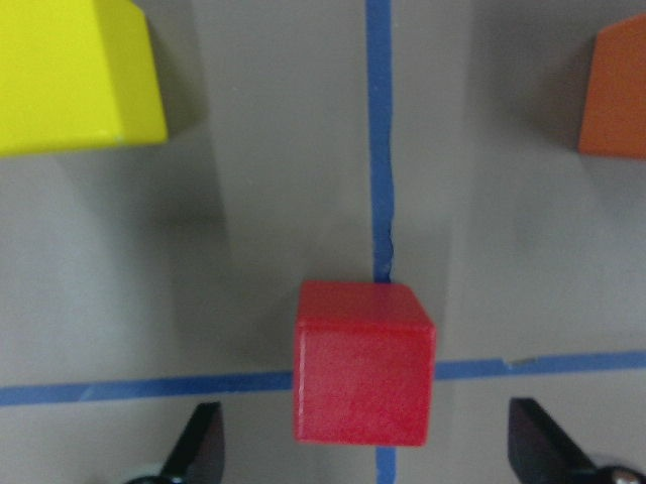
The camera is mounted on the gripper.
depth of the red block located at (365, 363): 16 centimeters
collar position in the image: not in view
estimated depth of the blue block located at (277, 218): not found
